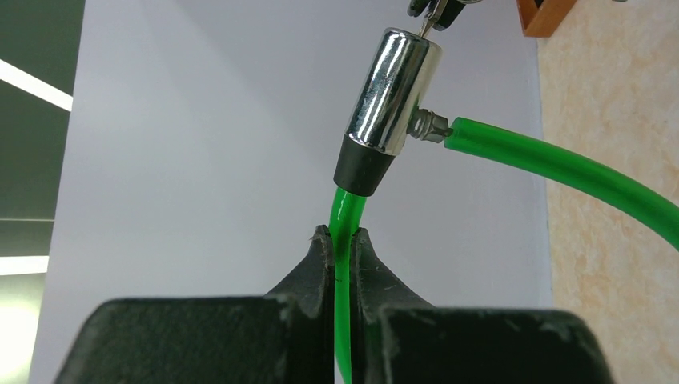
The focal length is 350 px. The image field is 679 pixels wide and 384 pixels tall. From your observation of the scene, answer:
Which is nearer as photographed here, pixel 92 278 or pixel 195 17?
pixel 92 278

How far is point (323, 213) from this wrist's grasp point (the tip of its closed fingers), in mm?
520

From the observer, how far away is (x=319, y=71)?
0.703 meters

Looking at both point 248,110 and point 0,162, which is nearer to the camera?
point 248,110

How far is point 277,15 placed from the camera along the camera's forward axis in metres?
0.724

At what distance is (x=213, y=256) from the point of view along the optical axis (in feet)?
2.171

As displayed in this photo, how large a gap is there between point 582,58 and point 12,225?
2.097m

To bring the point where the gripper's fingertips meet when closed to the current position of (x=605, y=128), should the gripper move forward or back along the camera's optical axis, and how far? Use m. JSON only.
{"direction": "forward", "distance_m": 0.333}

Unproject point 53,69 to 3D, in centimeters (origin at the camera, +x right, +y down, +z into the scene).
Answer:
(-130.8, -55.1, 153.3)

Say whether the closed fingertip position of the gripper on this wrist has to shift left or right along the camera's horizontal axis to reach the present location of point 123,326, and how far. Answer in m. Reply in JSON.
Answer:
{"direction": "left", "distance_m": 0.021}

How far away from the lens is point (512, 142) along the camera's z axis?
116 millimetres

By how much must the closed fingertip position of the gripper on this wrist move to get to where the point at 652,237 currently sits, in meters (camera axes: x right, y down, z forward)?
(0.363, 0.034, 0.255)

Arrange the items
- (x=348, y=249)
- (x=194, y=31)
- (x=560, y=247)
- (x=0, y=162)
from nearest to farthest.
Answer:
(x=348, y=249) → (x=560, y=247) → (x=194, y=31) → (x=0, y=162)

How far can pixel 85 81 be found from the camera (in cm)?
71.9

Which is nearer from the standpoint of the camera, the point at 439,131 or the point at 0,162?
the point at 439,131

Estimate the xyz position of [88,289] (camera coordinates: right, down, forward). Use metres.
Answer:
(-0.494, 0.187, 0.658)

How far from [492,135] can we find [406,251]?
55.5 centimetres

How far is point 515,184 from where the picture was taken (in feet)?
2.172

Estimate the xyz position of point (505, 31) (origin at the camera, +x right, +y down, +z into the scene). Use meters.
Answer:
(0.328, -0.328, 0.700)

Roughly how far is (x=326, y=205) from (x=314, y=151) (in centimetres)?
10.9

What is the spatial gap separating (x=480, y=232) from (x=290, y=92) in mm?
463

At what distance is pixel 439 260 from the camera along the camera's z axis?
0.648 metres

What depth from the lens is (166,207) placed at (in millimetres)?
677

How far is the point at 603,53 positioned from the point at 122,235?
0.873 metres

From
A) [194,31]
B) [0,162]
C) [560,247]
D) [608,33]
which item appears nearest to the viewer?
[608,33]

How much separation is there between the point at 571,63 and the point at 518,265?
0.360 m

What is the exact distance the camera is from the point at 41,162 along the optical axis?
154.5 centimetres
